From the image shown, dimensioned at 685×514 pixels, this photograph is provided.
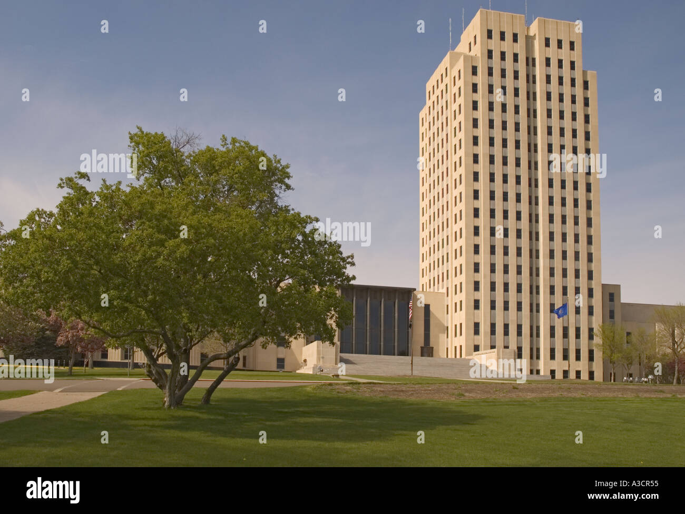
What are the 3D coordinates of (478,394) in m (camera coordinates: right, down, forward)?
(8.06, 8.15, 38.28)

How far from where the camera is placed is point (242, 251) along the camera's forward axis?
78.7 feet

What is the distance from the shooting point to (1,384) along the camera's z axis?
3938cm

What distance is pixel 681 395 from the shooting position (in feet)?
138

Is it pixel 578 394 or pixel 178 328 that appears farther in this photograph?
pixel 578 394

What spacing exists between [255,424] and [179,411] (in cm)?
446

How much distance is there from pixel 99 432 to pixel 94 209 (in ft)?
26.3

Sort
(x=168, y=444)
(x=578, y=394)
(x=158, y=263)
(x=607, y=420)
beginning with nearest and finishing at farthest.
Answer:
(x=168, y=444) → (x=158, y=263) → (x=607, y=420) → (x=578, y=394)

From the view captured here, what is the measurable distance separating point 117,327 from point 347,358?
53.6 meters

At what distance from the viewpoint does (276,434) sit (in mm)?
20172

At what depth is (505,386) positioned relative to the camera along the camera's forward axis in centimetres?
4434

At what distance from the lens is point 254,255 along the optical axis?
24328mm

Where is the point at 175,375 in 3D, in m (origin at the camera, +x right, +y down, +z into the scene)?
(-6.83, 4.84, 26.39)

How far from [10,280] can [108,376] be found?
130ft

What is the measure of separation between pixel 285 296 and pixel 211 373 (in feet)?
153

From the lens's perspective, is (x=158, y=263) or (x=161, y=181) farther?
(x=161, y=181)

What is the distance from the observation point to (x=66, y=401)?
98.2ft

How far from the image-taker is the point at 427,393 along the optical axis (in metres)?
38.2

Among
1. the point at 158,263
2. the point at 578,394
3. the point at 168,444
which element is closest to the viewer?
the point at 168,444

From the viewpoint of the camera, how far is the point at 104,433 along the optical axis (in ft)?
57.6

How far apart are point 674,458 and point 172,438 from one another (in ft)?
44.9

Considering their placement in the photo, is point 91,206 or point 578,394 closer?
point 91,206
